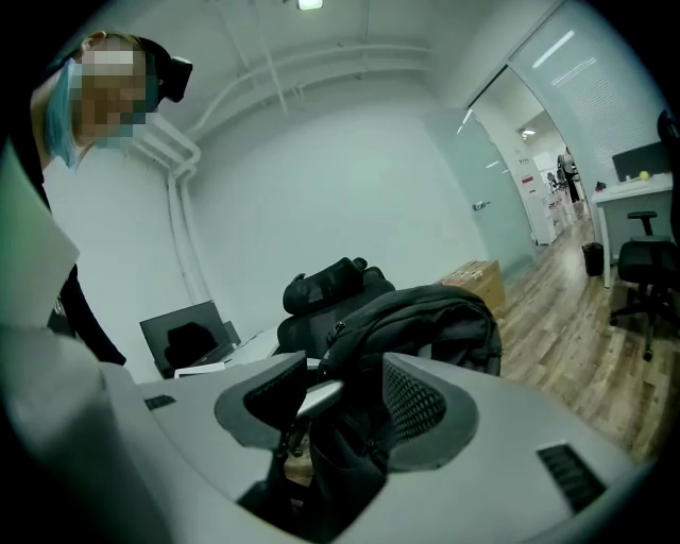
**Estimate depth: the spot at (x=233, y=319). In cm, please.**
151.2 cm

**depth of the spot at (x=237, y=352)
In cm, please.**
111.2 cm

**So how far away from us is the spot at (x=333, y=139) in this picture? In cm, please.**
158.2 cm

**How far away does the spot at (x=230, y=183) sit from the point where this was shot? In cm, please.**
149.9 cm

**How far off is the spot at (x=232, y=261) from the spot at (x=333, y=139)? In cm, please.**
180.1 cm

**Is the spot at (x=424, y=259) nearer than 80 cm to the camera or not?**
No

